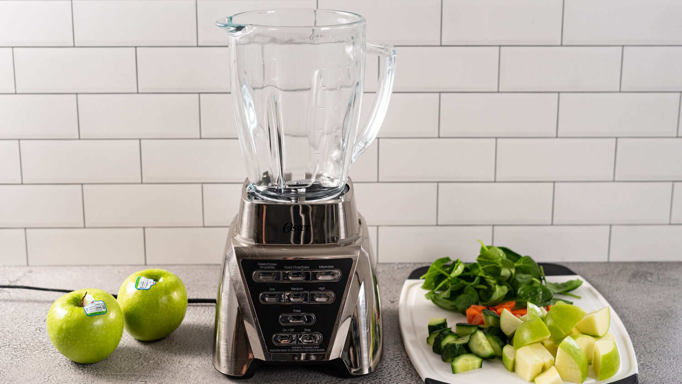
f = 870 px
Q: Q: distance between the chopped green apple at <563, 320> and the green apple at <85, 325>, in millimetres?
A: ~484 millimetres
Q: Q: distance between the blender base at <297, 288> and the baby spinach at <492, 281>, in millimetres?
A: ~266 millimetres
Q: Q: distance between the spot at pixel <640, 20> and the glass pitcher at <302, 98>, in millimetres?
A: ~486 millimetres
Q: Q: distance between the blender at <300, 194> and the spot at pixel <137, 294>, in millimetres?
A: ~210 millimetres
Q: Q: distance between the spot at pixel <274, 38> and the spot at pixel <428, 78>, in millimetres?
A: ~316 millimetres
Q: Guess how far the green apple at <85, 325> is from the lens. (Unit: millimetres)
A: ~876 millimetres
